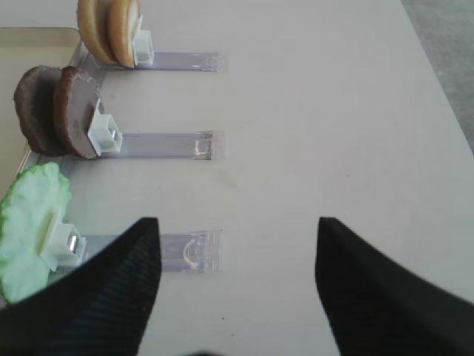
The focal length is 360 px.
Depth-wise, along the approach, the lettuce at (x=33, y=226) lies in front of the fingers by 0.137 m.
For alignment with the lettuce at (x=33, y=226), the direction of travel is left.
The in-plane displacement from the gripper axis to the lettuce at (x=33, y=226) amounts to 0.155 m to the left and 0.077 m down.
